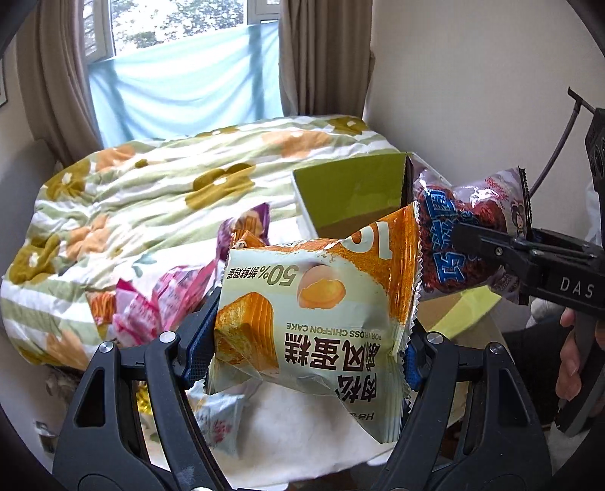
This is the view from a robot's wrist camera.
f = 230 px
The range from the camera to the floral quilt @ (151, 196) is 77.7 centimeters.
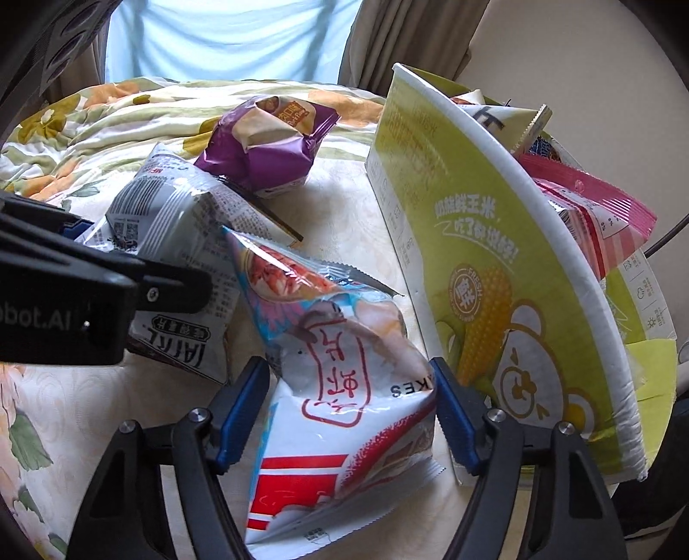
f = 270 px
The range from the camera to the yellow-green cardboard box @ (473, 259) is 11.4 centimeters.
